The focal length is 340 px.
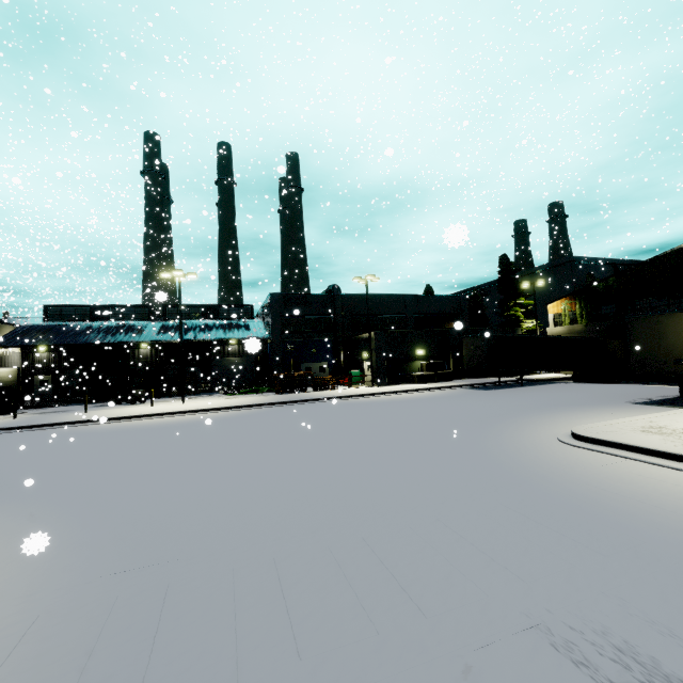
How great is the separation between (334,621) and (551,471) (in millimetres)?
6531

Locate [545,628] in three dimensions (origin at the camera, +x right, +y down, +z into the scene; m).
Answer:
(2.10, 2.94, 3.51)

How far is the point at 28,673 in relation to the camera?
3.32 meters

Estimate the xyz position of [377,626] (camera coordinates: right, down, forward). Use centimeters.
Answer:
(38, 304, 364)

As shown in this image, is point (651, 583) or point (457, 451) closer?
point (651, 583)

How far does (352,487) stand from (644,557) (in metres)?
4.93

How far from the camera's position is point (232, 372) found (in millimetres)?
41438

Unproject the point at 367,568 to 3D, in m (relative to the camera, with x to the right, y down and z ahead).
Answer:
(0.36, 3.11, 4.68)

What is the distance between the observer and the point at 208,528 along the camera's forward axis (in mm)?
6098

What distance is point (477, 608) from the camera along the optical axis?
150 inches

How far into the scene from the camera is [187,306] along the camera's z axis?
141 ft

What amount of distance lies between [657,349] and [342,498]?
16.5 metres

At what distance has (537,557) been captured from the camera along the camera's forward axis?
4.69m

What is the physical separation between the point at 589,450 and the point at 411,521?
6.56m

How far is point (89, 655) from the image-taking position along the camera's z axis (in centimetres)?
348

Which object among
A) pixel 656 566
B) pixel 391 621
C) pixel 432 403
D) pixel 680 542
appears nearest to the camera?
pixel 391 621

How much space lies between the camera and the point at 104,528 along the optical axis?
632cm

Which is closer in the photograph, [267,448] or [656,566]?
[656,566]

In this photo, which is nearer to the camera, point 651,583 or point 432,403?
point 651,583

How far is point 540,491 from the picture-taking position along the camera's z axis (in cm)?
688

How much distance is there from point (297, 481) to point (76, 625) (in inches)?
186

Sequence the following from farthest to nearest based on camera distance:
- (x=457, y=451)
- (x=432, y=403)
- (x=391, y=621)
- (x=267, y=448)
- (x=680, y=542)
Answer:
(x=432, y=403)
(x=267, y=448)
(x=457, y=451)
(x=680, y=542)
(x=391, y=621)

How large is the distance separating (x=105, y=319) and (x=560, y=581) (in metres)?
47.2
